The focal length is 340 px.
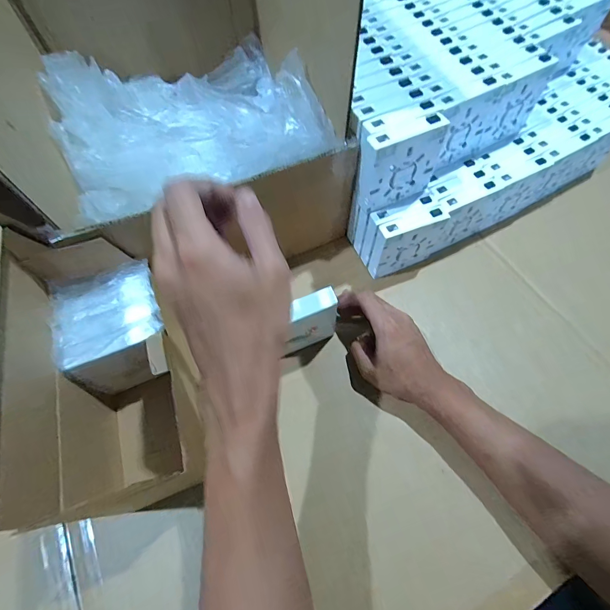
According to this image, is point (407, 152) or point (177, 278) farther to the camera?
point (407, 152)

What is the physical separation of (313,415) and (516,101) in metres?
0.440

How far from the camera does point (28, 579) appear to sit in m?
0.305

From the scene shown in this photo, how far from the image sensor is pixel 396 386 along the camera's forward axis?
13.67 inches

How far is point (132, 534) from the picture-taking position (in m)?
0.341

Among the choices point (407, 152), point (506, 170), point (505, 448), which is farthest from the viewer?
point (506, 170)

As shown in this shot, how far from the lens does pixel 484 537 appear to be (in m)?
0.308

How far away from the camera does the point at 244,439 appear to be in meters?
0.200

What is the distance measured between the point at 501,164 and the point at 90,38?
536mm

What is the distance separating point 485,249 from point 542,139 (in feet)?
0.523

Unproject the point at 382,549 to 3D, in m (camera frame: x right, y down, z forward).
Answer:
(0.073, 0.232, 0.311)

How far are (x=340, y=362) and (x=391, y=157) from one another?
228 millimetres

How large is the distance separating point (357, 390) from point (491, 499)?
0.543 ft

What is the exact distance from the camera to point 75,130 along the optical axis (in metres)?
0.353

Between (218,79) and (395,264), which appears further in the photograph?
(218,79)

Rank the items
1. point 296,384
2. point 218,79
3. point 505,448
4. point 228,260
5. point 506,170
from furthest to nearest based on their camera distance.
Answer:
point 218,79, point 506,170, point 296,384, point 505,448, point 228,260

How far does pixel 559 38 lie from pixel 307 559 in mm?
662

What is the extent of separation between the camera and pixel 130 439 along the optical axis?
0.362m

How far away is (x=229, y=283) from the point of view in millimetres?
195

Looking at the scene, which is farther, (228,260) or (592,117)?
(592,117)

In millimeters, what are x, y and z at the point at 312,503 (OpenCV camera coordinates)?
(8, 198, 330)

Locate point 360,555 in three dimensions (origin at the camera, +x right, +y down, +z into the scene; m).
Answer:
(0.052, 0.235, 0.309)

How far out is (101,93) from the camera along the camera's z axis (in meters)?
0.350
